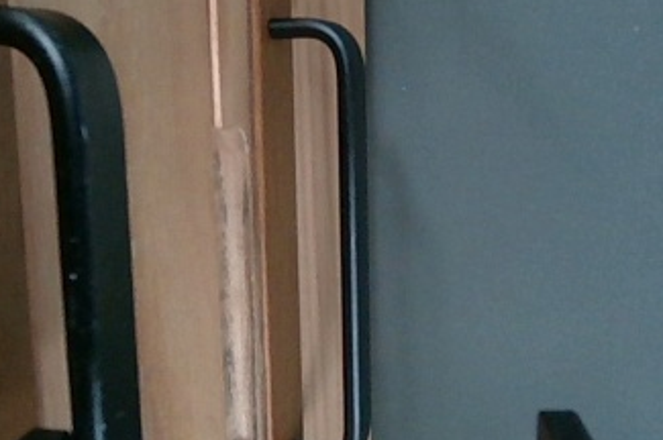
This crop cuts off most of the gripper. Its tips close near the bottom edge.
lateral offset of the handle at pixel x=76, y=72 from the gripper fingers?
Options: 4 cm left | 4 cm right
4 cm left
